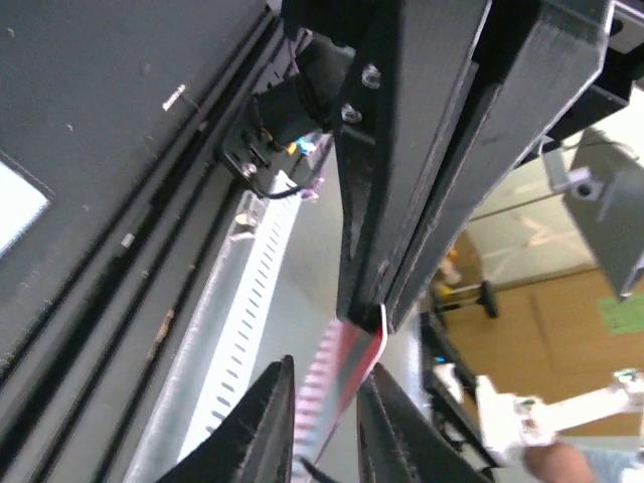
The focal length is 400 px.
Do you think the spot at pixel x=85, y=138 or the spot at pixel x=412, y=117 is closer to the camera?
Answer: The spot at pixel x=412, y=117
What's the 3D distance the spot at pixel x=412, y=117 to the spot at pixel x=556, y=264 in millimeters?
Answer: 3982 mm
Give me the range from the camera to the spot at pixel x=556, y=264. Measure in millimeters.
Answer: 3484 mm
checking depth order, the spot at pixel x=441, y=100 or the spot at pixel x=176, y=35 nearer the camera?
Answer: The spot at pixel x=441, y=100
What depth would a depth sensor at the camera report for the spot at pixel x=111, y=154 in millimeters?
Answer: 269 mm
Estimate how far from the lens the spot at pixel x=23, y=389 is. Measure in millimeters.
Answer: 191 mm
